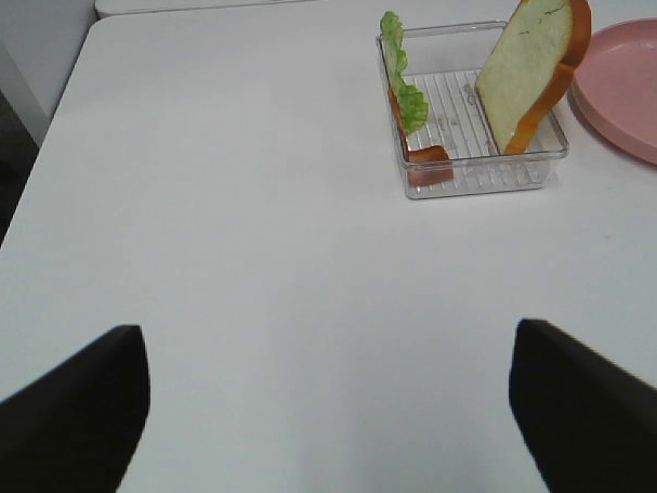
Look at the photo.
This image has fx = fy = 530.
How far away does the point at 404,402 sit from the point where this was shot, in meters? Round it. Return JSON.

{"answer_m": 0.36}

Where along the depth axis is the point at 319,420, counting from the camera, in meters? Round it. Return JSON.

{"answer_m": 0.36}

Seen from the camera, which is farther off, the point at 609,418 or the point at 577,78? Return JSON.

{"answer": "point at 577,78"}

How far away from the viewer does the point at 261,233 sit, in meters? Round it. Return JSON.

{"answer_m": 0.45}

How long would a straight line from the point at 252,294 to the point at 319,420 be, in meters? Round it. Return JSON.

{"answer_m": 0.11}

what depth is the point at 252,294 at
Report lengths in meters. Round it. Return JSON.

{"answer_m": 0.42}

